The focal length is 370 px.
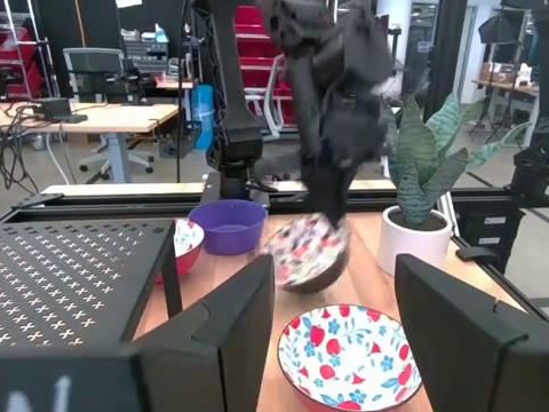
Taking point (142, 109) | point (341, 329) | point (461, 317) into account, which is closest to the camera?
point (461, 317)

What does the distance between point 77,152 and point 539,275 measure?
3.935 meters

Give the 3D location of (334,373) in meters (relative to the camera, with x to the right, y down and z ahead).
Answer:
(0.055, 0.154, 0.334)

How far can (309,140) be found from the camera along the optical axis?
42.0 centimetres

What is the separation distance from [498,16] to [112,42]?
405.4cm

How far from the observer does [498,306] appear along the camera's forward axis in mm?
69

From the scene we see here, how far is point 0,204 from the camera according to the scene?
2602 mm

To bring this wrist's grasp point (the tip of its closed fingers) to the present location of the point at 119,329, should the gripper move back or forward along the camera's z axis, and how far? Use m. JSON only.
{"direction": "forward", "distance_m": 0.103}

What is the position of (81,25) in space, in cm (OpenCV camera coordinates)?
(-183.2, -172.2, 368.0)

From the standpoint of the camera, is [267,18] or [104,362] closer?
[104,362]

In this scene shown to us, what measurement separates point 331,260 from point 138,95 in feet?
9.158

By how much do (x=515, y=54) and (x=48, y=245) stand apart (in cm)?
488.8

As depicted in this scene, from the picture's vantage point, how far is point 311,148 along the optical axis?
0.419 metres

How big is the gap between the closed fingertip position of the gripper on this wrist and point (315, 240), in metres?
0.363

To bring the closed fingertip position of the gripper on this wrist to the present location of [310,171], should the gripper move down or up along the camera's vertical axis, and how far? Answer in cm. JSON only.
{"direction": "up", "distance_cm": 6.1}

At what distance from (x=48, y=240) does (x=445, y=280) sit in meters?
0.317

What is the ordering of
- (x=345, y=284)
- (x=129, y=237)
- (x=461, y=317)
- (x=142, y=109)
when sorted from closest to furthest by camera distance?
(x=461, y=317), (x=129, y=237), (x=345, y=284), (x=142, y=109)

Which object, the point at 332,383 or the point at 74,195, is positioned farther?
the point at 74,195

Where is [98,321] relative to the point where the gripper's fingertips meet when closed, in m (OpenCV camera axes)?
(-0.119, 0.046, 0.110)

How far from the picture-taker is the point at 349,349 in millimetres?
349

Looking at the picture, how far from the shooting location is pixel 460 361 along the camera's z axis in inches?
2.70

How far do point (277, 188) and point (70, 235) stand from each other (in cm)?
50.9

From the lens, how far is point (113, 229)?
0.329 metres

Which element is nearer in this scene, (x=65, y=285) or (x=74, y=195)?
(x=65, y=285)

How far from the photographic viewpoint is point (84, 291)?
24.8 centimetres

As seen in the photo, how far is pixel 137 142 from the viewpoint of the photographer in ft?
12.298

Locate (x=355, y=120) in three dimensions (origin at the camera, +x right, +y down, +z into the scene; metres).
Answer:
(0.087, -0.092, 0.394)
